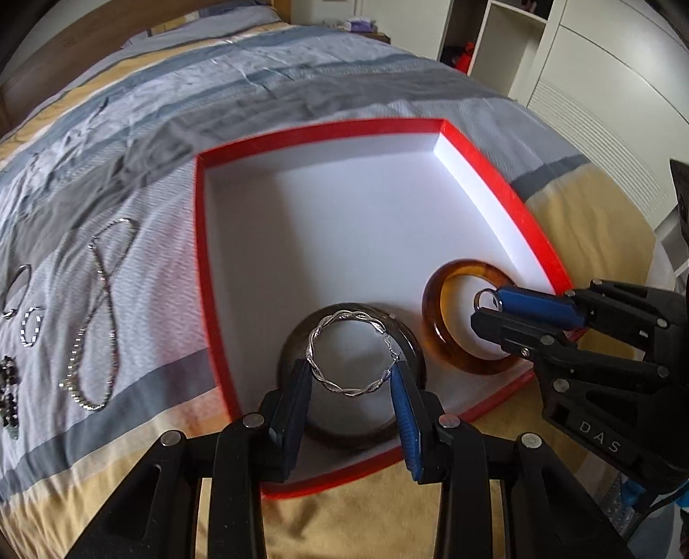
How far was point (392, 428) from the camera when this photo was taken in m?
0.124

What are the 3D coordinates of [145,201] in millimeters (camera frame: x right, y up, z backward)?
(-179, 73, -198)

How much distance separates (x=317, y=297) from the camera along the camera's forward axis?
15.9 cm

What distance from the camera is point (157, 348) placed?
0.436ft

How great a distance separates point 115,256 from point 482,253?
11.13 inches

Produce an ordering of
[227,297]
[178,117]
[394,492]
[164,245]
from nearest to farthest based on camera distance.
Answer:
[394,492] < [227,297] < [164,245] < [178,117]

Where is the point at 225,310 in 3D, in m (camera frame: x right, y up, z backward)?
(-0.064, -0.016, -0.142)

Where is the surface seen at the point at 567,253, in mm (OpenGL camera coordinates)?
(198, 27, -190)

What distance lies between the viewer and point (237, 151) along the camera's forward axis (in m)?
0.173

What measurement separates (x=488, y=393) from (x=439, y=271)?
0.080 meters

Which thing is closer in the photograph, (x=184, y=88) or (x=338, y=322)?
(x=338, y=322)

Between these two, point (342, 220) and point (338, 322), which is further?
point (342, 220)

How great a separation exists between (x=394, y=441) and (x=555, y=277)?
0.148m

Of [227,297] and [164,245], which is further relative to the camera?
[164,245]

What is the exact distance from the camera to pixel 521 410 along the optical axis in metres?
0.127

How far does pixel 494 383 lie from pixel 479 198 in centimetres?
14.6

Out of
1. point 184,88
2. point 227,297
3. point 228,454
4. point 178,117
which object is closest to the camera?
point 228,454

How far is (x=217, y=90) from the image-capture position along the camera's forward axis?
1.126ft

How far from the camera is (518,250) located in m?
0.180

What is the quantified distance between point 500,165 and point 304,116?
21.4cm

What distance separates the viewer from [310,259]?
0.171 meters

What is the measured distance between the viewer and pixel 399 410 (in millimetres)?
94

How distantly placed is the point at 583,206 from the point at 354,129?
27.6 centimetres
